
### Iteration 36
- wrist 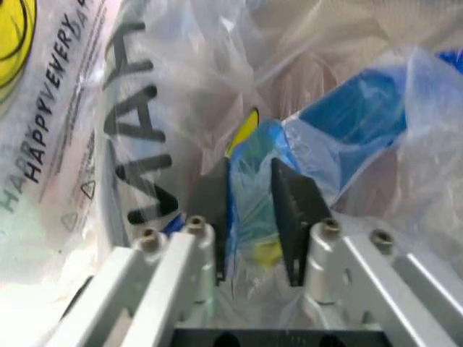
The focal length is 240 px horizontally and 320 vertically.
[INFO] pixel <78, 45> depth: 285 mm

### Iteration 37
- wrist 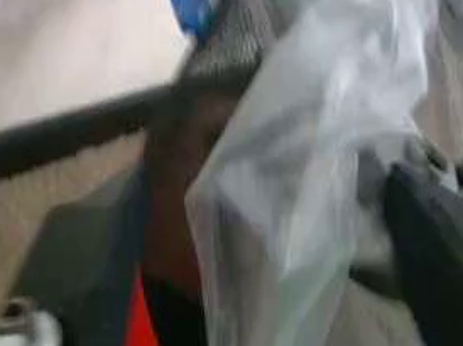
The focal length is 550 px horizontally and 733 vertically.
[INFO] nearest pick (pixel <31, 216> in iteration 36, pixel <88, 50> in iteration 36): pixel <31, 216> in iteration 36
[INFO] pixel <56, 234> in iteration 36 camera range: 275 mm
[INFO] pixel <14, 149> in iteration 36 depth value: 239 mm
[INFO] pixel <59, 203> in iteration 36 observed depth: 276 mm
